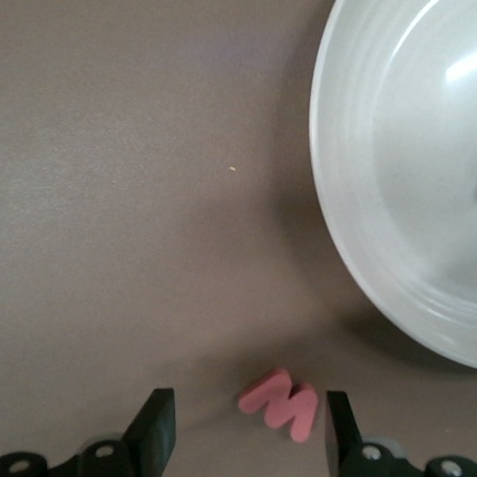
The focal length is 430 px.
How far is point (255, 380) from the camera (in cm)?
19.5
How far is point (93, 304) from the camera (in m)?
0.19
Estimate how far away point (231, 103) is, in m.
0.18
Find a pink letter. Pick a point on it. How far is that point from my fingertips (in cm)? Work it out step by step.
Where the fingertips would meet: at (251, 412), depth ≈ 16.4 cm
Pink letter: at (280, 404), depth ≈ 19.0 cm
Ahead = object depth - fingertip depth = 19.0 - 16.4 = 2.6 cm
Right of the fingertips ≈ 1.1 cm
Down from the fingertips ≈ 0.6 cm
Distance = √(ahead² + right² + down²) = √(2.6² + 1.1² + 0.6²) = 2.9 cm
